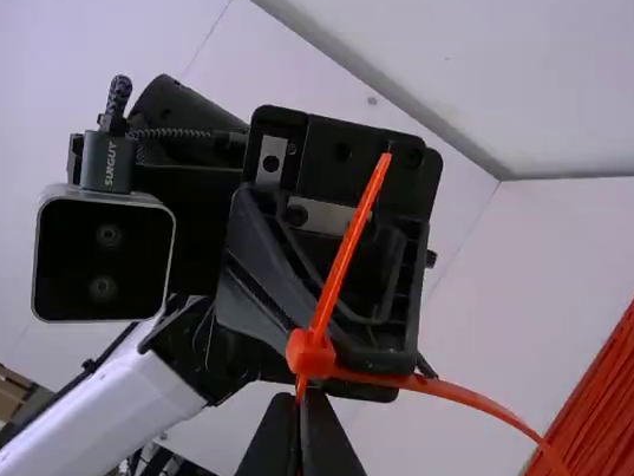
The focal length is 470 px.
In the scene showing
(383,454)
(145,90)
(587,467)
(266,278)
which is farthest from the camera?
(383,454)

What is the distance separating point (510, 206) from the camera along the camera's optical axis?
2.786 ft

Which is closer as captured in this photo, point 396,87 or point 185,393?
point 185,393

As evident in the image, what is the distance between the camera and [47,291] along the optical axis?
13.9cm

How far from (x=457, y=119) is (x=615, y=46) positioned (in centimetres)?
37.2

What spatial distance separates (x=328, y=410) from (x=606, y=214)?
0.685 metres

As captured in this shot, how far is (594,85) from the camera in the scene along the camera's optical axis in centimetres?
56.5

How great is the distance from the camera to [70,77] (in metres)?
0.758

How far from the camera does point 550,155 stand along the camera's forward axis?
2.520 feet

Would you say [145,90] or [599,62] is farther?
[599,62]

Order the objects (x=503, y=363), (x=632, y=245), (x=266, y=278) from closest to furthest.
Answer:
(x=266, y=278) → (x=632, y=245) → (x=503, y=363)

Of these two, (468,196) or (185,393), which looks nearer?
(185,393)

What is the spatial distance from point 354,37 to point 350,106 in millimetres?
118

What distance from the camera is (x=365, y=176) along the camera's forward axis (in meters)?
0.166

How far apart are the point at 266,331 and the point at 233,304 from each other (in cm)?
2.6

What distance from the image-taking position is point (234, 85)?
0.810 m

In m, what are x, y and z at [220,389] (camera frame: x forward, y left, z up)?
(0.260, 0.055, -0.086)

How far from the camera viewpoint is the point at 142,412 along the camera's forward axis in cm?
26.7

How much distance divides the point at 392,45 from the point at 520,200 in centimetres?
35.0

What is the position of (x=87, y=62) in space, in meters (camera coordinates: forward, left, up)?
(0.760, 0.385, 0.296)

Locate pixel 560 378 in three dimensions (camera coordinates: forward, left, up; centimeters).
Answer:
(55.2, -28.6, -16.6)

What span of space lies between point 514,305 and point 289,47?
0.567m

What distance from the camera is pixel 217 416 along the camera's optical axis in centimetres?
85.0
